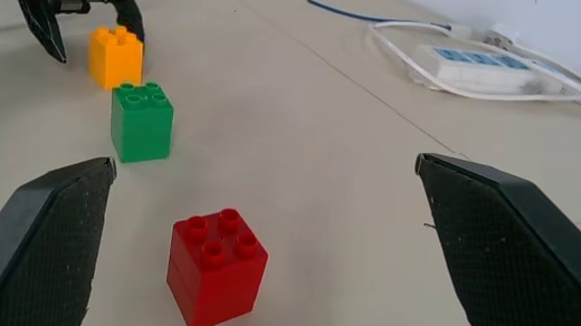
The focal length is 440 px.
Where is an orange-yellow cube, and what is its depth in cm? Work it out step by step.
Position in the image: (114, 50)
Endpoints: (89, 58), (142, 58)
Size in pixels = 142 - 89 = 53 px
Real size ~ 4.2 cm
Depth = focal length * real size / size in pixels = 440 * 4.2 / 53 = 34.9 cm
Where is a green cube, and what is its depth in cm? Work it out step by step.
Position in the image: (141, 109)
Endpoints: (142, 86), (142, 160)
Size in pixels = 160 - 86 = 74 px
Real size ~ 4.8 cm
Depth = focal length * real size / size in pixels = 440 * 4.8 / 74 = 28.5 cm
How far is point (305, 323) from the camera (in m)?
0.20
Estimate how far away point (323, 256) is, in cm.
24.1
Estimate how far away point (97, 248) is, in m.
0.09
